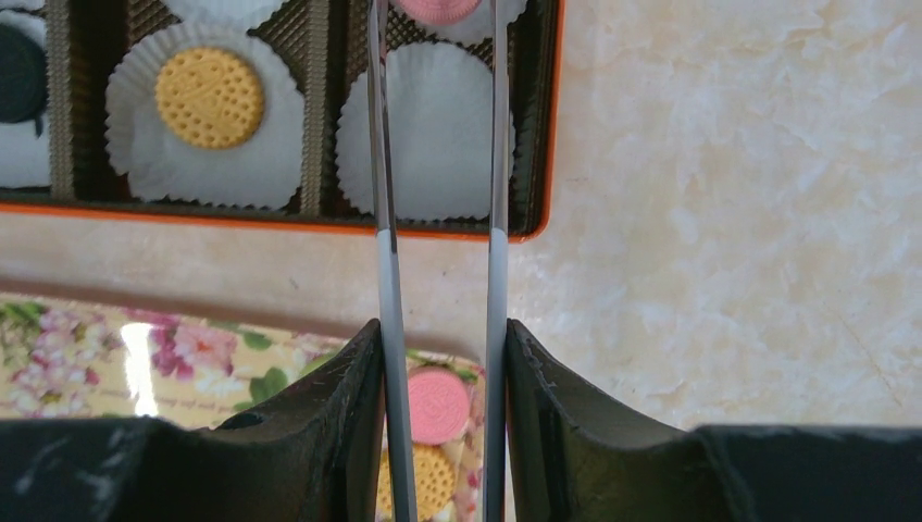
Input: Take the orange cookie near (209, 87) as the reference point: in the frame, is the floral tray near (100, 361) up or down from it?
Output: down
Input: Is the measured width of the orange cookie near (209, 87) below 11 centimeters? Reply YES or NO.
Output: YES
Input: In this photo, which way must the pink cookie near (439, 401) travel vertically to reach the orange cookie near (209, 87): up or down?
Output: up
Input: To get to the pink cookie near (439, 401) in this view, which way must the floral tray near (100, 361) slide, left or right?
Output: right
